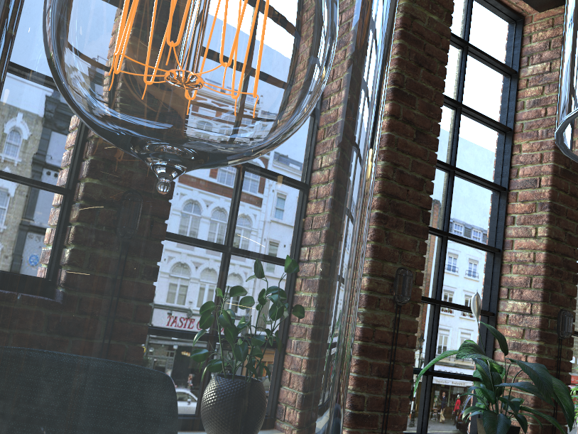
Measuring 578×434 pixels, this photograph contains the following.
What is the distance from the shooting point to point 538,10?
3591mm

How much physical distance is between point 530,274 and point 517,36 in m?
1.38

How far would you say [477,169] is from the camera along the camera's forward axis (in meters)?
3.42

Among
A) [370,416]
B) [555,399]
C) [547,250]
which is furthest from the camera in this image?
[547,250]

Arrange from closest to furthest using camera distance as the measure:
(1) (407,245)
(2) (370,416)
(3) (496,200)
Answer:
(2) (370,416)
(1) (407,245)
(3) (496,200)

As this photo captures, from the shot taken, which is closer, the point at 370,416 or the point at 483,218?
the point at 370,416

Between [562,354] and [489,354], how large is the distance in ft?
1.14

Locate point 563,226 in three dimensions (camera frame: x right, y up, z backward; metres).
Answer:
(1.43, -0.05, -3.37)

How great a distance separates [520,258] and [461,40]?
118 cm

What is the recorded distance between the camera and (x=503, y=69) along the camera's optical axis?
141 inches

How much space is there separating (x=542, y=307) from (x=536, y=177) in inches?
27.0

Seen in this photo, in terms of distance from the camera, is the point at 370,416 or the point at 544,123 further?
the point at 544,123

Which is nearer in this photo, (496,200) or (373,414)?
(373,414)

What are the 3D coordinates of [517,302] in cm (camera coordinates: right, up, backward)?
(118, -44, -333)

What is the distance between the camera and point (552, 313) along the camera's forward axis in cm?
327

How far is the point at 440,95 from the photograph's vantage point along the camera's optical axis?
9.17ft

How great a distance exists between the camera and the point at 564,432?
2.76 meters

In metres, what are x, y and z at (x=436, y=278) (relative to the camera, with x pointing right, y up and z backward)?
(0.73, -0.31, -3.18)

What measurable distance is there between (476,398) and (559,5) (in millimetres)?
2168

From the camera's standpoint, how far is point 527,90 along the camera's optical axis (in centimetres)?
356

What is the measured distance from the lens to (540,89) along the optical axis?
3.50m

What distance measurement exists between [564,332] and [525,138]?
105 centimetres

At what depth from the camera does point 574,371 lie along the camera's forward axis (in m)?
3.93
